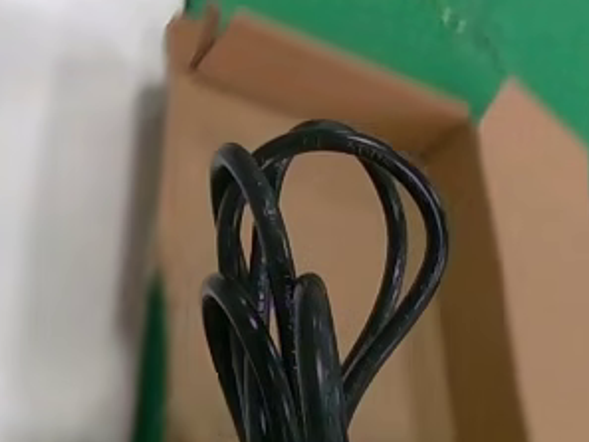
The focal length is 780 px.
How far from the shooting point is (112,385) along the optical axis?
0.351 metres

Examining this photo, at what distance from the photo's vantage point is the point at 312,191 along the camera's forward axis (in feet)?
1.526

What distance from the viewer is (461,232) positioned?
1.579ft

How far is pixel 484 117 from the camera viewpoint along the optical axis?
50.8 centimetres

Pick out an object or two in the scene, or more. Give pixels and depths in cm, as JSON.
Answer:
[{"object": "empty box", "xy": [518, 314], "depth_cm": 44.4}]

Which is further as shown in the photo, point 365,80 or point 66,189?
point 365,80

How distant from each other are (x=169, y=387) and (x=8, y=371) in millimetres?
80

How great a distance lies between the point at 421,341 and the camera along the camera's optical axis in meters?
0.461

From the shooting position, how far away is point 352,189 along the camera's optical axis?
1.589 ft

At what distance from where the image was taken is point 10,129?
385 millimetres

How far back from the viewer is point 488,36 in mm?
662

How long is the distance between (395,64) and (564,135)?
0.445 feet

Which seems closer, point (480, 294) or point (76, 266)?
point (76, 266)

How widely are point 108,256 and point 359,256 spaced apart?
6.07 inches

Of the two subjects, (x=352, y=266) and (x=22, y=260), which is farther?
(x=352, y=266)

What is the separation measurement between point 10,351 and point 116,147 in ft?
0.417

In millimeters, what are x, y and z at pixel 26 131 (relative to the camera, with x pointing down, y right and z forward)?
(-45, -137, 389)

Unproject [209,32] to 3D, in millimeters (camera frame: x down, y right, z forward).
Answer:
(-105, -48, 430)
